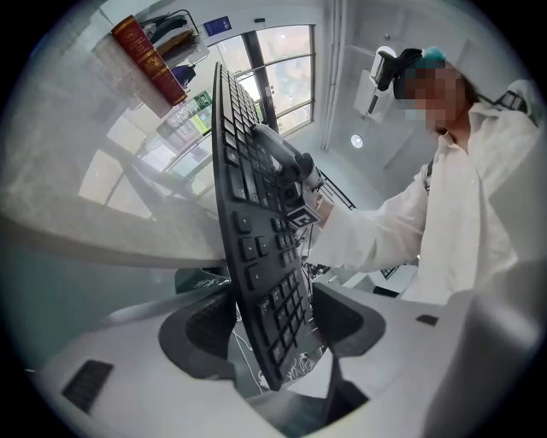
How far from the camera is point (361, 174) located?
4983mm

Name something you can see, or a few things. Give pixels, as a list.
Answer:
- red book [141,51]
- keyboard [255,230]

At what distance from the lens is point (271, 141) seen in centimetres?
16.6

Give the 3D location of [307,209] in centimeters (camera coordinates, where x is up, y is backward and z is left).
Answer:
(1.8, -19.0, -4.8)

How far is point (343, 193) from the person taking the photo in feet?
15.67

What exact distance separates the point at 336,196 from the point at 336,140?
2753 millimetres

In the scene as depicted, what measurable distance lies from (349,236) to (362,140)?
17.691ft

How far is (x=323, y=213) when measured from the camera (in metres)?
0.24

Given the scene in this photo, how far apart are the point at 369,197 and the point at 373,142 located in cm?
223.8

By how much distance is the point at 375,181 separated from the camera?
4829 mm

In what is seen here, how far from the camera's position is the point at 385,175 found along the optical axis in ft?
14.46

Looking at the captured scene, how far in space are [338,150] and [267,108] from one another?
12.994 feet

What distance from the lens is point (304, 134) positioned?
453.3 centimetres

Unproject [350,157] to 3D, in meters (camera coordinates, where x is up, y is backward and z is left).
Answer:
(2.915, -5.116, -3.466)

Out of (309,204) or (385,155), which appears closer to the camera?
(309,204)

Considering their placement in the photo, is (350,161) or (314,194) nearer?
(314,194)

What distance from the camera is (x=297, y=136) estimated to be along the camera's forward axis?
4411 mm
